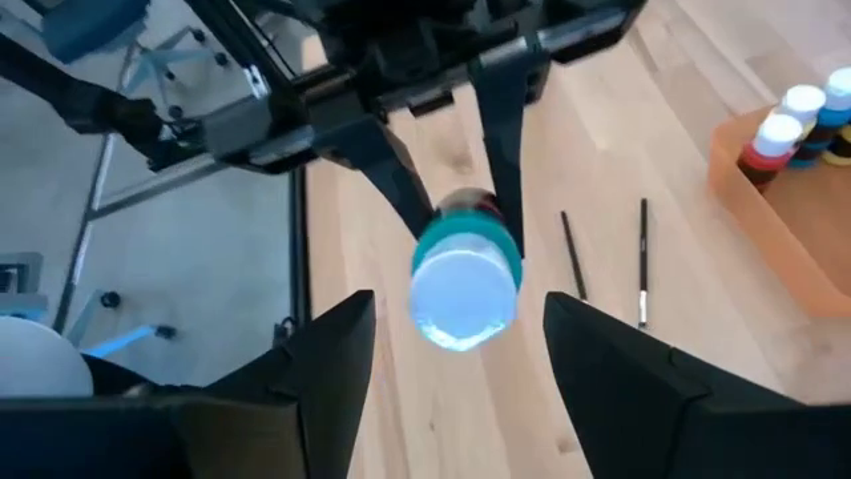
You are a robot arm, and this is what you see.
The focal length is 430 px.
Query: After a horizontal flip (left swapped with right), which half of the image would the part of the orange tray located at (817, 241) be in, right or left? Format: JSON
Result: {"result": "left"}
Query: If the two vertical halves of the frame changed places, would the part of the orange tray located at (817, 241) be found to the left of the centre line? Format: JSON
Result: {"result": "yes"}
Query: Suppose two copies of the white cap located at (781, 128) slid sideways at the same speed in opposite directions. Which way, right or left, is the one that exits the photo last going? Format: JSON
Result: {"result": "left"}
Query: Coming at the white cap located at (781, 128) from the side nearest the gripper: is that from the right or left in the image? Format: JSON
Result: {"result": "left"}
